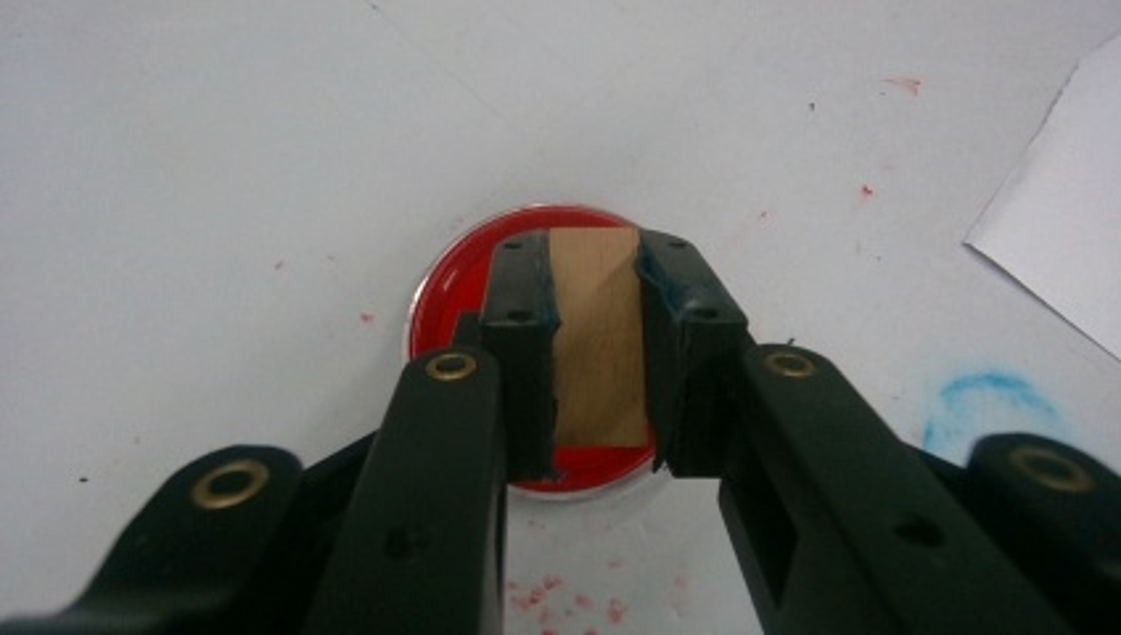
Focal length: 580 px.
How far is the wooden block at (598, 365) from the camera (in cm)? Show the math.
True size ≈ 3.9 cm
Edges: (595, 228), (601, 444)
Apparent size = √((601 - 595)² + (444 - 228)²) = 216 px
Distance from the camera = focal length × true size / apparent size = 580 × 3.9 / 216 = 10.5 cm
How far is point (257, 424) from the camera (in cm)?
15.7
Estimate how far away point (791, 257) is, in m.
0.171
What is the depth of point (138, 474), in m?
0.153
